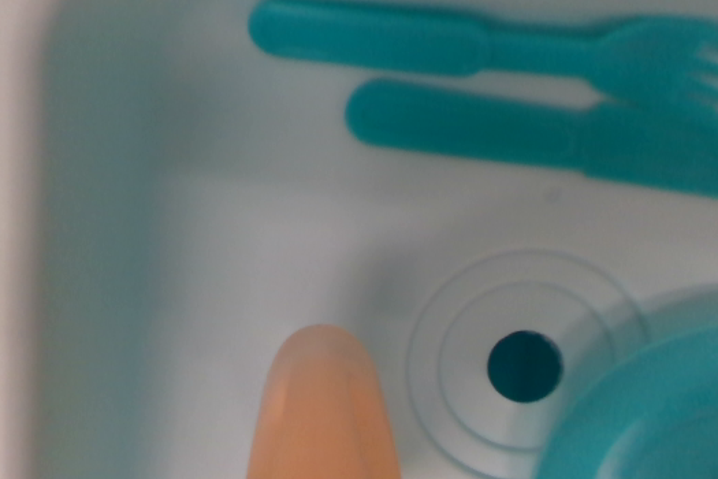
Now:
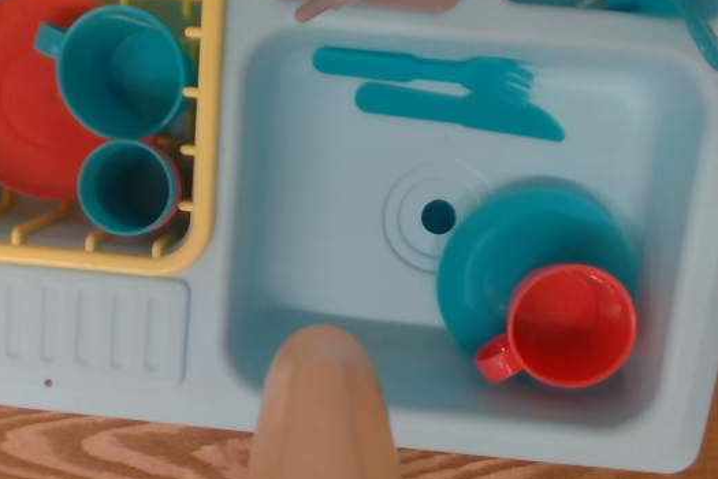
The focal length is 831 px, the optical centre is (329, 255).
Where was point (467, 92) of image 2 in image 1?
[600, 98]
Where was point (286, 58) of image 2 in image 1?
[186, 19]
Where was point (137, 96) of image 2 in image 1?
out of view
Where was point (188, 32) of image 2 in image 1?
out of view
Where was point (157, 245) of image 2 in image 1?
out of view
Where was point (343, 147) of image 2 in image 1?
[321, 218]
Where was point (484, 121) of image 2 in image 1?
[637, 164]
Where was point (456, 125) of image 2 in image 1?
[570, 172]
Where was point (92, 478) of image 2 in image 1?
out of view
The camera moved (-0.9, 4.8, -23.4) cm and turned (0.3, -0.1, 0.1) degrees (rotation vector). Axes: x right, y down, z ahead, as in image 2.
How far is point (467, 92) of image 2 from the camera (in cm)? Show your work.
Match in image 1: (600, 98)
Lens distortion: small
Without the rotation = (600, 98) rotated by (-0.3, 0.1, -0.1) degrees = (601, 102)
Parallax in x = 601 − 467 = 134 px
Pixels from centre = 601 − 329 = 272 px
Depth = (focal length × move right − pixels from centre × move ahead) ÷ parallax = (831 × (-0.9) − 272 × (-23.4)) ÷ 134 = (-747.9 − (-6364.8)) ÷ 134 = 5616.9 ÷ 134 = 41.9 cm
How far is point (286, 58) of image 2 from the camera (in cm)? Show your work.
Match in image 1: (186, 19)
Lens distortion: small
Without the rotation = (186, 19) rotated by (-0.3, 0.1, -0.1) degrees = (187, 24)
Parallax in x = 187 − 286 = -99 px
Pixels from centre = 187 − 329 = -142 px
Depth = (focal length × move right − pixels from centre × move ahead) ÷ parallax = (831 × (-0.9) − (-142) × (-23.4)) ÷ (-99) = (-747.9 − 3322.8) ÷ (-99) = -4070.7 ÷ (-99) = 41.1 cm
